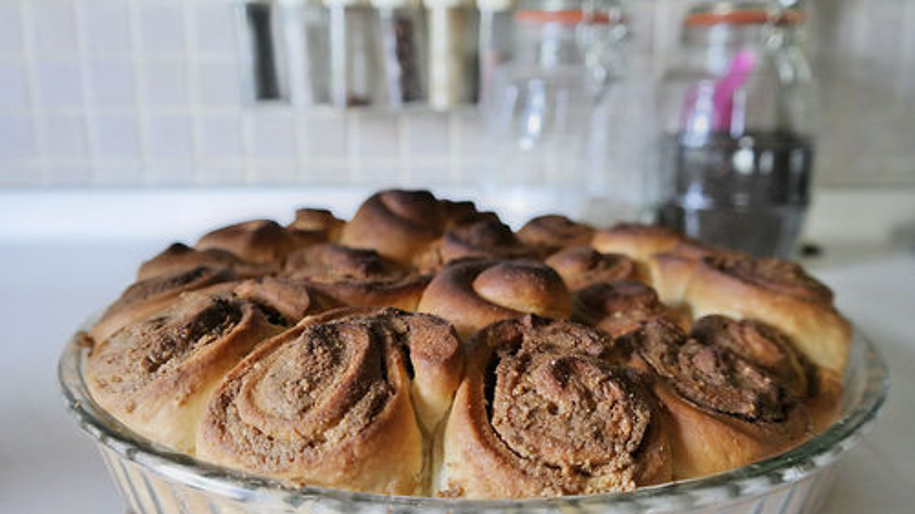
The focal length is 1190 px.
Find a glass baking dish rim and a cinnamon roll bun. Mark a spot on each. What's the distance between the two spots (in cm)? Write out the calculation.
Glass baking dish rim: pixel (645, 500), depth ≈ 33.8 cm
Cinnamon roll bun: pixel (337, 401), depth ≈ 36.2 cm
Gap across the image ≈ 9.3 cm
Depth gap = 36.2 - 33.8 = 2.4 cm
Total distance = √(gap across the image² + depth gap²) = √(9.3² + 2.4²) = 9.6 cm
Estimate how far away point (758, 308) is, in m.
0.455
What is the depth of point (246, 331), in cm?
39.9
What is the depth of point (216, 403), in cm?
37.4
